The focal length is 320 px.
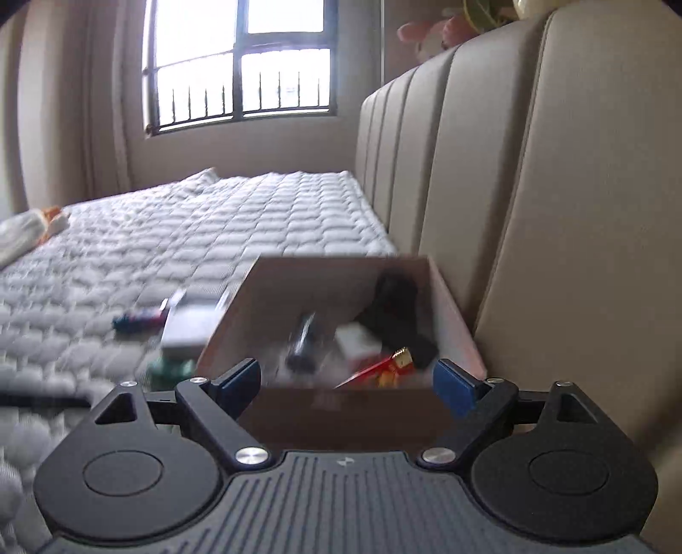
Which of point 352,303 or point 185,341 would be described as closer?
point 185,341

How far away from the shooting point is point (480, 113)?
0.762 feet

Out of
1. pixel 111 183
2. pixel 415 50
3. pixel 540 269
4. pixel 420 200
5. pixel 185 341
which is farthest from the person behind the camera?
pixel 111 183

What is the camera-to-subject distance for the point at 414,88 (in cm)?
43.3

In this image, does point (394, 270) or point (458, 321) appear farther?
point (394, 270)

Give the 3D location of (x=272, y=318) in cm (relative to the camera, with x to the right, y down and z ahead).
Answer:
(-8.4, 3.7, 35.6)

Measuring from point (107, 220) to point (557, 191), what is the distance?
1107 millimetres

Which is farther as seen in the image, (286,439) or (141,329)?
(141,329)

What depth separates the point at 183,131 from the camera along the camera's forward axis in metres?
1.808

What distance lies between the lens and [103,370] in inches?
10.35

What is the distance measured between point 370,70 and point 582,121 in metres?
2.088

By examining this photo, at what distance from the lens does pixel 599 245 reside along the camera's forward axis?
0.384ft

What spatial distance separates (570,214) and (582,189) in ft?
0.053

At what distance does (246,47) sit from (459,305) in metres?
2.230

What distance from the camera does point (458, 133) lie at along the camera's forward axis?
11.08 inches

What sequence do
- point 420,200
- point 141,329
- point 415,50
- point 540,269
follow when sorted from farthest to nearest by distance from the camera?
point 415,50, point 420,200, point 141,329, point 540,269

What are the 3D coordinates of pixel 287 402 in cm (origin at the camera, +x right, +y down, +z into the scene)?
(-3.7, 7.4, 19.2)

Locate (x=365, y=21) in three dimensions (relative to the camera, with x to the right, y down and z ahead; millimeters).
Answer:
(130, -1743, 1544)

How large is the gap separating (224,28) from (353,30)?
894 millimetres

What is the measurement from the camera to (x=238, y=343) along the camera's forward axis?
0.277 metres

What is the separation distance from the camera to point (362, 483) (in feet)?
0.161

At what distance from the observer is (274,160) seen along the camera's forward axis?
1.984m

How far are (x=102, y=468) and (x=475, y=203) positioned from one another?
28.6cm
